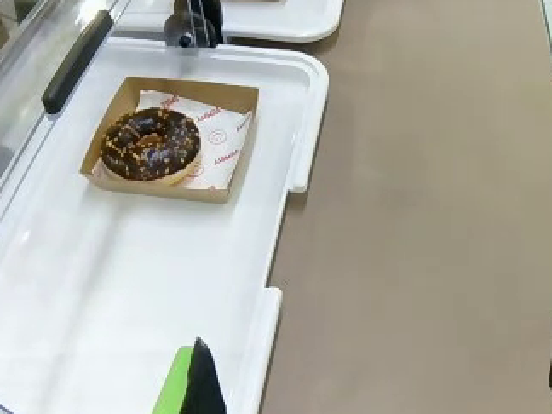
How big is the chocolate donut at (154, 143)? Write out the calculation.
Real size: about 9.1 cm
Edge pixels: (103, 140), (200, 148)
Apparent size = sqrt((200 - 103)^2 + (148 - 140)^2) = 97 px
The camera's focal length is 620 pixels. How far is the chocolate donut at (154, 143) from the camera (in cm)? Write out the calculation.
Distance = focal length * real size / apparent size = 620 * 9.1 / 97 = 58.2 cm
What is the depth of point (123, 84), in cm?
59.8
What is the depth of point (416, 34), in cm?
71.1
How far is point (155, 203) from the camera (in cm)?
53.9
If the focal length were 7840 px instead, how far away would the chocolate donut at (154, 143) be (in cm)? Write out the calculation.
Distance = focal length * real size / apparent size = 7840 * 9.1 / 97 = 735.5 cm
